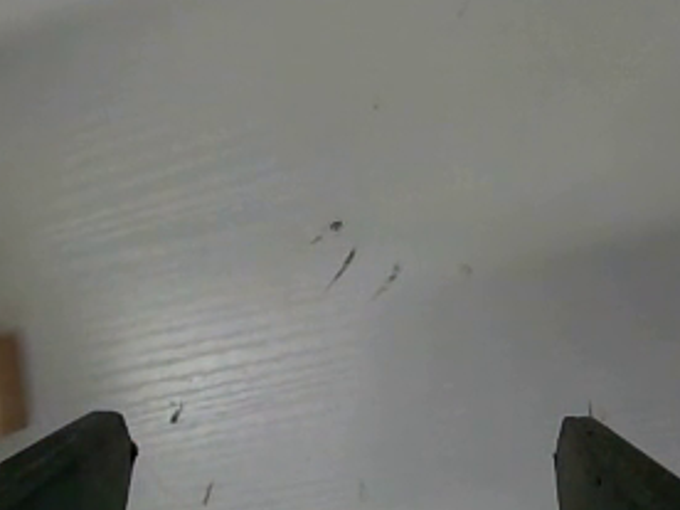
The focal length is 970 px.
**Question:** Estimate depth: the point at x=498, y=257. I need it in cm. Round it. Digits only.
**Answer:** 28

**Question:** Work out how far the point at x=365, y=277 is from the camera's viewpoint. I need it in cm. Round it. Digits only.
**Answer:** 28

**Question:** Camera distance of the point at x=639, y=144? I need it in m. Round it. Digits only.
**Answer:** 0.27

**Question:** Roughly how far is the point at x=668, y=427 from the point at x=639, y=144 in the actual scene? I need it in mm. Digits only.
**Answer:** 82

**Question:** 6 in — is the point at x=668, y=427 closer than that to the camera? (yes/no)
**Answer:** No

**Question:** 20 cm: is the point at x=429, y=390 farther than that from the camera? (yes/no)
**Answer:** Yes

